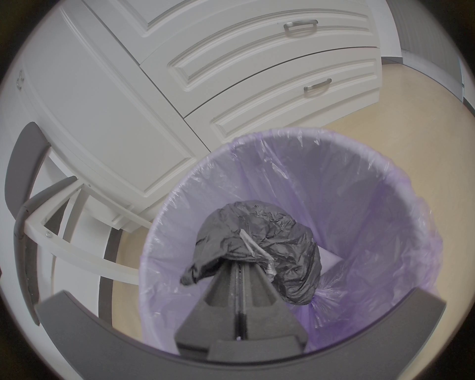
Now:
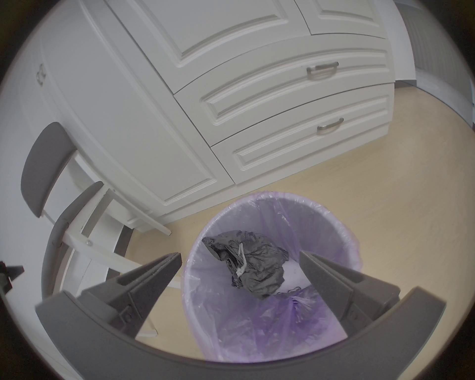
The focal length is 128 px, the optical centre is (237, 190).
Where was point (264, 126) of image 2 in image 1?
[243, 88]
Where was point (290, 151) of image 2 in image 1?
[277, 117]
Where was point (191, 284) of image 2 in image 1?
[147, 281]
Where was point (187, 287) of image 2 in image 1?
[143, 284]
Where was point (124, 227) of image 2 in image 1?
[111, 229]
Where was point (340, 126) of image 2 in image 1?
[329, 88]
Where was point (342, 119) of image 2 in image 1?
[330, 79]
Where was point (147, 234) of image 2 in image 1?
[134, 233]
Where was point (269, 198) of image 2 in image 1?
[249, 141]
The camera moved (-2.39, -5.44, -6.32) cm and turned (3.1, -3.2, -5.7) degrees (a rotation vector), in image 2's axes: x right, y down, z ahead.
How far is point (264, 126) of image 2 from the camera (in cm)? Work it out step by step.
Match in image 1: (243, 88)
Lens distortion: too large to triangulate
Depth by eye ≈ 35.2 cm
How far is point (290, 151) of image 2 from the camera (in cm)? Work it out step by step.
Match in image 1: (277, 117)
Lens distortion: too large to triangulate
Depth by eye ≈ 41.5 cm
